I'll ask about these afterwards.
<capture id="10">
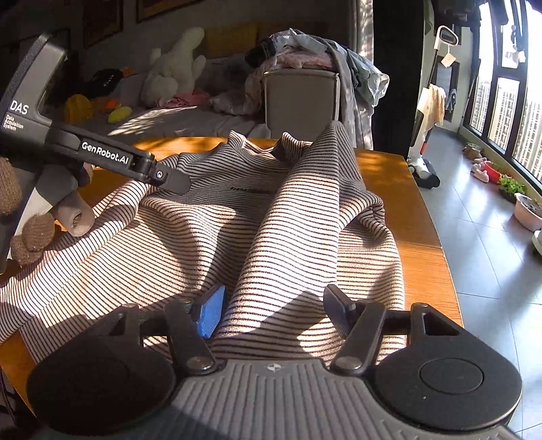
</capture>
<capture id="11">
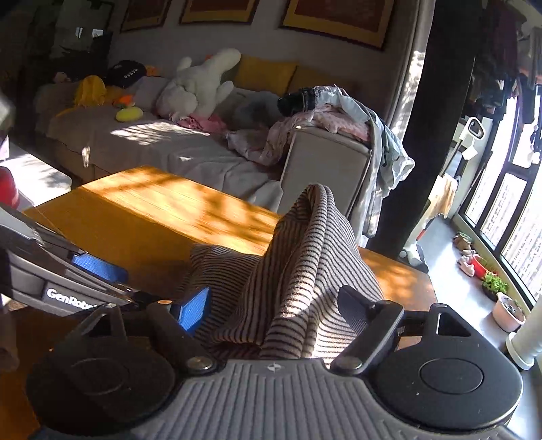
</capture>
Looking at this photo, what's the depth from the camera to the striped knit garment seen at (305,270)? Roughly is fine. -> 133 mm
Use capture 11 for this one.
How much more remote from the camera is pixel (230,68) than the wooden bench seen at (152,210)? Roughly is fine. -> 1010 mm
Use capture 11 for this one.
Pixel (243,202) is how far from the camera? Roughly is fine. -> 432 mm
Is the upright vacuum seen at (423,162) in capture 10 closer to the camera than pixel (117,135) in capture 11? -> No
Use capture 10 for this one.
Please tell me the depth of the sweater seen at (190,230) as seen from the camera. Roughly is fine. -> 182 mm
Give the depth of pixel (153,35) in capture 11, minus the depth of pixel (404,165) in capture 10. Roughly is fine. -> 1162 mm
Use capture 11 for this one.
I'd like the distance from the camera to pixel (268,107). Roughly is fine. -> 1216 mm
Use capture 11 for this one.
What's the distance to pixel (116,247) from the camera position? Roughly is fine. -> 245 mm
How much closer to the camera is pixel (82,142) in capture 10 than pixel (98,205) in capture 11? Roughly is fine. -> 184 mm
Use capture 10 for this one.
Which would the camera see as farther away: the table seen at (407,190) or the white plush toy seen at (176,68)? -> The white plush toy
